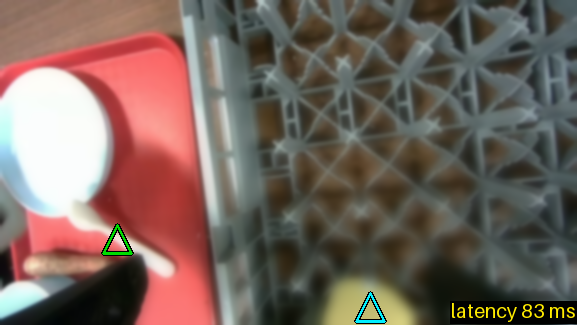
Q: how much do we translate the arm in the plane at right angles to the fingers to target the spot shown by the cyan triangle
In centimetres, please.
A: 6.6 right and 12.8 down
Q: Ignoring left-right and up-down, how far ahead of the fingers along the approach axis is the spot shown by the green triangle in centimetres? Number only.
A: 20.5
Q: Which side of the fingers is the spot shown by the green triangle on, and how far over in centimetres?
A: 20.3 left
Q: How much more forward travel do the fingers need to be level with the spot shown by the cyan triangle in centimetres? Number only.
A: 8.9
